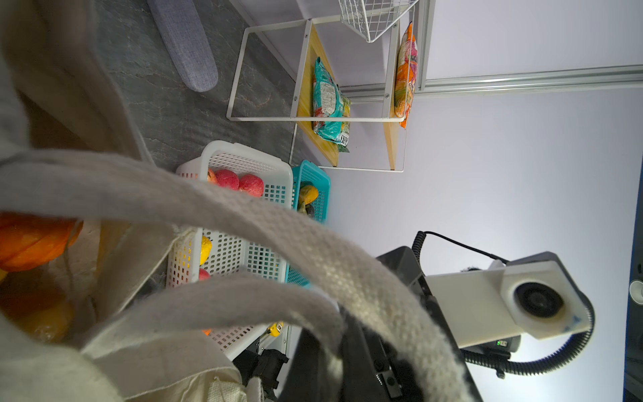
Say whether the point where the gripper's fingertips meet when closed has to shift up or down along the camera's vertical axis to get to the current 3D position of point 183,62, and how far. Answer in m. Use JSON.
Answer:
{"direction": "up", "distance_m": 0.250}

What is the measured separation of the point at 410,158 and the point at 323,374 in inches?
30.18

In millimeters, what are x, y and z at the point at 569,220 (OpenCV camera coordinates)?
(663, 56, 611)

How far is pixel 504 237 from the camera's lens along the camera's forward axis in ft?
2.163

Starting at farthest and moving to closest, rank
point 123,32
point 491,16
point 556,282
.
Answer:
point 491,16 > point 123,32 > point 556,282

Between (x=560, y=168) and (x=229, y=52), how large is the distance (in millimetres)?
887

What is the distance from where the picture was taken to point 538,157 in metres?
0.638

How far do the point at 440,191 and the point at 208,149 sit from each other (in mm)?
670

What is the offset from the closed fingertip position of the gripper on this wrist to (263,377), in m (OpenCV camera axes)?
(-0.133, 0.310, 0.391)

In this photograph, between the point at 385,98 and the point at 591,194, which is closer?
the point at 385,98

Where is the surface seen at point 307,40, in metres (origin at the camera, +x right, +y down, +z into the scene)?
(-0.035, -0.294, 0.448)

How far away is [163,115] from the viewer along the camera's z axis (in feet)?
1.171

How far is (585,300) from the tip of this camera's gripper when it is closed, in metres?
0.145

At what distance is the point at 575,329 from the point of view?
0.399 ft

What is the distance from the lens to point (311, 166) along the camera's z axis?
664mm

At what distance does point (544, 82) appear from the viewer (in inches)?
24.38

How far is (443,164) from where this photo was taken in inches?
28.37

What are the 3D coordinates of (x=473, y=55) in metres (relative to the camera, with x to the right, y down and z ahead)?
(0.381, -0.343, 0.579)

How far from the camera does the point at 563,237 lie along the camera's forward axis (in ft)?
2.013

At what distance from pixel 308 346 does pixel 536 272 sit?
5.55 inches

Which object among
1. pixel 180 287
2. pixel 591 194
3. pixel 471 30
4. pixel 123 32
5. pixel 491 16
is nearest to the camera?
pixel 180 287

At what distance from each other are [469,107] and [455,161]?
16.2 centimetres

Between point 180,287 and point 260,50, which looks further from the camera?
point 260,50

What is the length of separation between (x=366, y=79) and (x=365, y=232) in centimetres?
48.0

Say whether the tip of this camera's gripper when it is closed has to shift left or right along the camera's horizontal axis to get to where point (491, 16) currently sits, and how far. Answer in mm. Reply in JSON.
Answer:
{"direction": "right", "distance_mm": 343}

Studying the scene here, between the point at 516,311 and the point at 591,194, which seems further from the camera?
the point at 591,194

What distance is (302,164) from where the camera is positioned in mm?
601
